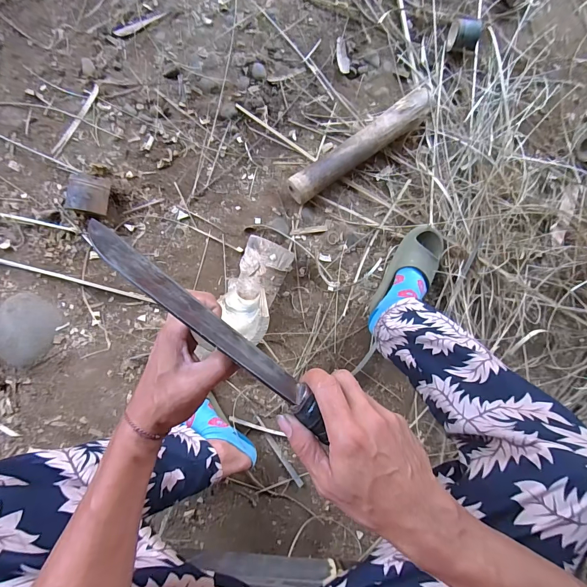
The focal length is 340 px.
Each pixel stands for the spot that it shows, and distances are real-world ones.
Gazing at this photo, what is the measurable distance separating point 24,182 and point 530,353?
120.3 cm

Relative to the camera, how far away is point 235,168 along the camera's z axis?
0.790 m

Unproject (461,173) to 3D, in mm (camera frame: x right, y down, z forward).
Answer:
(399, -285, 816)

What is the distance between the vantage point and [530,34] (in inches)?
34.01

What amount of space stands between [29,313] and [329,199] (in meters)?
0.685

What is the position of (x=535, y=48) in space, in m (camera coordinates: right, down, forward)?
(0.599, -0.607, 0.850)

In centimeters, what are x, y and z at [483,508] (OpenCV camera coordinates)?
(21.1, 23.9, 38.2)

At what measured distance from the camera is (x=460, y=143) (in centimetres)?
81.2

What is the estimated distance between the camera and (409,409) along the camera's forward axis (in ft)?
2.642

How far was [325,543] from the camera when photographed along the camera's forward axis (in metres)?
0.755

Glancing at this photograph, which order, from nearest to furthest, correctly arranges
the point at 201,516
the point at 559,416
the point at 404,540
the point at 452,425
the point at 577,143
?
1. the point at 404,540
2. the point at 559,416
3. the point at 452,425
4. the point at 201,516
5. the point at 577,143

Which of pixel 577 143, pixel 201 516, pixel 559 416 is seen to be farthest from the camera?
pixel 577 143

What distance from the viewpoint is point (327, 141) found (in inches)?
32.05

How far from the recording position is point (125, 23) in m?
0.762

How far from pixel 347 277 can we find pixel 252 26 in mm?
613

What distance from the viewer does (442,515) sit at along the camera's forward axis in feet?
0.812

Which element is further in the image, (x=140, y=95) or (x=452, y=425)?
(x=140, y=95)

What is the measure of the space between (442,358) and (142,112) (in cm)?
80.3

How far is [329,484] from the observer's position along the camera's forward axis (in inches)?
10.05

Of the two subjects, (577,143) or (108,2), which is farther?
(577,143)

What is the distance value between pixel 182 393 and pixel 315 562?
372mm

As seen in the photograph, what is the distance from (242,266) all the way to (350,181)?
32.9cm
